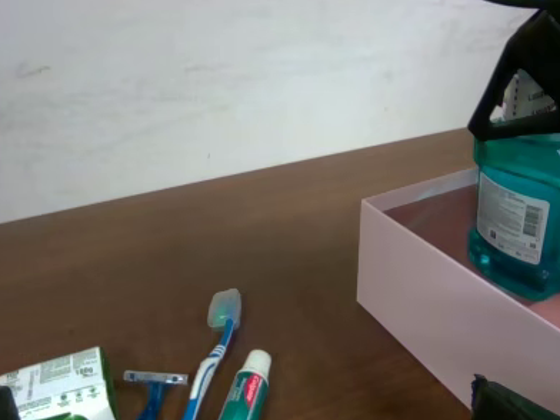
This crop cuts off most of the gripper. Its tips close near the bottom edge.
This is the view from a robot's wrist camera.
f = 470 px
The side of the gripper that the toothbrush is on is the left.
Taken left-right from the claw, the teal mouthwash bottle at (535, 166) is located 19.1 cm to the right.
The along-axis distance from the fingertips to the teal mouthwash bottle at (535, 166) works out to 22.8 cm.
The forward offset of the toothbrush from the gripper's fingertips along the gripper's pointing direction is 24.9 cm.
